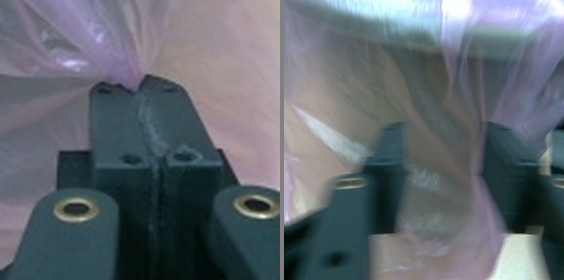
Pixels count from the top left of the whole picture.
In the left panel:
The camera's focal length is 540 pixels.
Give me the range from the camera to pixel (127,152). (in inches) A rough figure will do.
It's 3 inches away.
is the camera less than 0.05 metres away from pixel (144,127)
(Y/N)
N
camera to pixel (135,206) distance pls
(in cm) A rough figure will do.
Somewhere near 8 centimetres.
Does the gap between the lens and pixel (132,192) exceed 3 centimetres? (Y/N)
Y
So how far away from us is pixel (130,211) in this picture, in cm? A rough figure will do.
Estimated at 8 centimetres.
